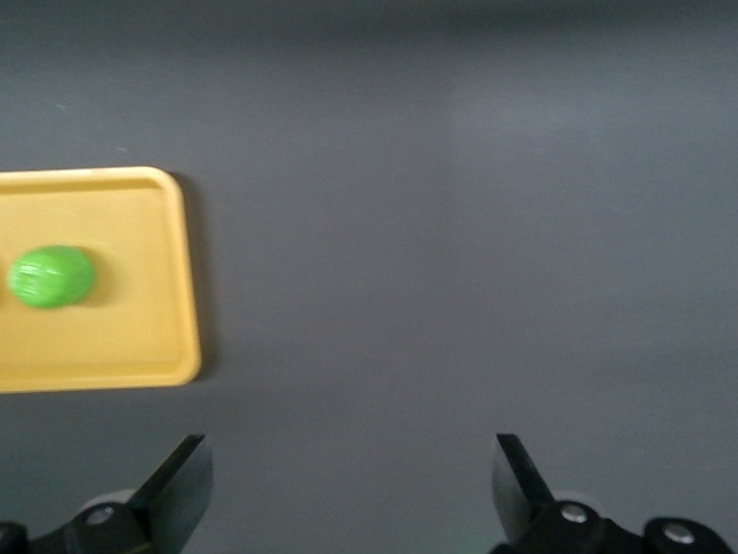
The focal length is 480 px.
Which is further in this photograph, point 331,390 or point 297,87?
point 331,390

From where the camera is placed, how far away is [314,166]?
22.58 inches

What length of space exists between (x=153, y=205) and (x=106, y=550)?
0.544 metres

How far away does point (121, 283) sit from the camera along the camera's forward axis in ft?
1.953

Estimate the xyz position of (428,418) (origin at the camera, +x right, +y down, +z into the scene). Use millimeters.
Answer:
(78, 187, 628)

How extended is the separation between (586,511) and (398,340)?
20.00 inches

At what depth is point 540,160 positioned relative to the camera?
573mm

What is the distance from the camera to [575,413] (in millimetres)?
628

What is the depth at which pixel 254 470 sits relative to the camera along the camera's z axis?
639 millimetres

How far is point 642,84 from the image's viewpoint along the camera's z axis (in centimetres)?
55.9

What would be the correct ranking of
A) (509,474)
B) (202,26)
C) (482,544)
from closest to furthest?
(509,474) < (202,26) < (482,544)

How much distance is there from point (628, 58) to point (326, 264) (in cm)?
43.1

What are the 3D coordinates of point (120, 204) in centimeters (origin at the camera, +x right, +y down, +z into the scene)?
(-30.0, -8.8, 57.9)

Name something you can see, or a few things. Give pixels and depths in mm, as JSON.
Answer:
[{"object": "tray", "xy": [147, 356], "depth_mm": 611}]

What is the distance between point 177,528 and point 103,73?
1.917 ft

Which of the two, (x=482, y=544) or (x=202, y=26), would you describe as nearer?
(x=202, y=26)

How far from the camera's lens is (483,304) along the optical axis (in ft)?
1.977

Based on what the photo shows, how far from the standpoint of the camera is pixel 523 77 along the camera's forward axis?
0.558m
